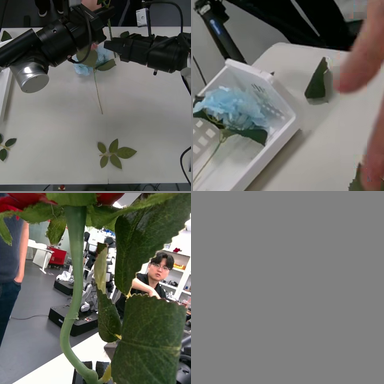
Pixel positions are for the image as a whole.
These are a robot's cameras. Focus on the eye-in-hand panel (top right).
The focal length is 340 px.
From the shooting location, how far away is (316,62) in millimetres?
764

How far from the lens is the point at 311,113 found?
2.088 feet

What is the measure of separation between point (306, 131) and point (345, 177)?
152 mm

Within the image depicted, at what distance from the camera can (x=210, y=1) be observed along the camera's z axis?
1203 mm

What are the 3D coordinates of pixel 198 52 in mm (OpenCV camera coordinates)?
(-589, -284, 2206)

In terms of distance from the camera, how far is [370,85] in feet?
1.905

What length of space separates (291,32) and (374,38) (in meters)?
1.255

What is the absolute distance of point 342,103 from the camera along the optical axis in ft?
1.959

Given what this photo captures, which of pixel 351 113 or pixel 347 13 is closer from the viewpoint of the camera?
pixel 351 113

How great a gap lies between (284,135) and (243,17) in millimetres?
1798

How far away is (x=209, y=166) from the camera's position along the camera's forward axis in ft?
2.388

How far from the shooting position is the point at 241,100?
67.4 cm

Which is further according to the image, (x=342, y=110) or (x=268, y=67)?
(x=268, y=67)

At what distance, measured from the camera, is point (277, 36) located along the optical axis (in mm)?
2400

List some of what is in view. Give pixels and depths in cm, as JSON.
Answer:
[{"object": "single leaf", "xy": [318, 80], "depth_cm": 65.0}]

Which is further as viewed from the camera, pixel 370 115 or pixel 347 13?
pixel 347 13

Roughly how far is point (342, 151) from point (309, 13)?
1.380 meters

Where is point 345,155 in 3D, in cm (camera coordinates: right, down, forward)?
(8.6, 9.1, 50.0)
